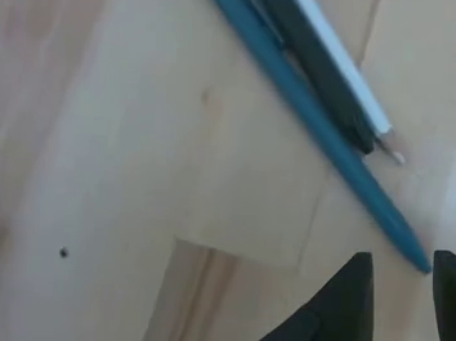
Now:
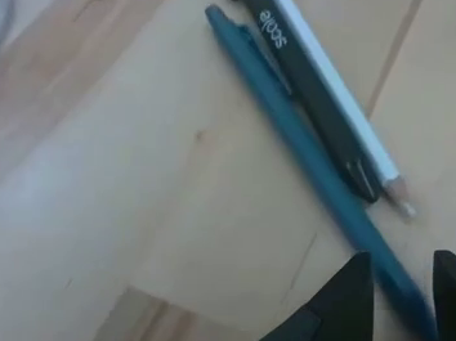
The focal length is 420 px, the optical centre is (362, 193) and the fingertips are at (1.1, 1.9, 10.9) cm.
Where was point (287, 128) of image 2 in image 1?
[282, 80]
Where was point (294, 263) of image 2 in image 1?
[307, 209]
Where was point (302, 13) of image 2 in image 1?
out of view
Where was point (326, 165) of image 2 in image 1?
[323, 117]
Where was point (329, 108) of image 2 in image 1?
[322, 63]
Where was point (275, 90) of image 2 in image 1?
[264, 38]
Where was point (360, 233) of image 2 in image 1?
[359, 180]
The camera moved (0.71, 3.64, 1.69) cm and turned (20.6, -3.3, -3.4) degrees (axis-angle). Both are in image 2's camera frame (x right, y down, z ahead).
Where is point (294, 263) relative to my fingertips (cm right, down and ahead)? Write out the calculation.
In image 1: (307, 209)
Lens distortion: small
With the camera's turn undone = (307, 209) rotated by (-20.6, 3.3, 3.4) degrees = (323, 366)
Shift in y = 366 − 263 = 103 px
Pixels from centre = 366 − 193 = 173 px
Depth = (focal length × move down − pixels from centre × move ahead) ÷ shift = (420 × 3.64 − 173 × 1.69) ÷ 103 = (1528.8 − 292.37) ÷ 103 = 1236.43 ÷ 103 = 12.0 cm
Right of the camera = (x − centre x) × depth ÷ focal length = (294 − 362) × 12.0 ÷ 420 = -1.9 cm
Down from the camera = (y − centre y) × depth ÷ focal length = (263 − 193) × 12.0 ÷ 420 = 2.0 cm
From the fingertips = (right, down, depth) − fingertips = (-1.9, 2.0, 12.0) − (1.1, 1.9, 10.9) = (-3.0, 0.1, 1.1) cm
Between the fingers? maybe
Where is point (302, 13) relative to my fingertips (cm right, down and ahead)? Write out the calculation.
In image 1: out of view, so can't triangulate
Depth ≈ 16.5 cm
Right of the camera = (x − centre x) × depth ÷ focal length = (302 − 362) × 16.5 ÷ 420 = -2.4 cm
Down from the camera = (y − centre y) × depth ÷ focal length = (13 − 193) × 16.5 ÷ 420 = -7.1 cm
From the fingertips = (right, down, depth) − fingertips = (-2.4, -7.1, 16.5) − (1.1, 1.9, 10.9) = (-3.5, -9.0, 5.6) cm
Between the fingers? no
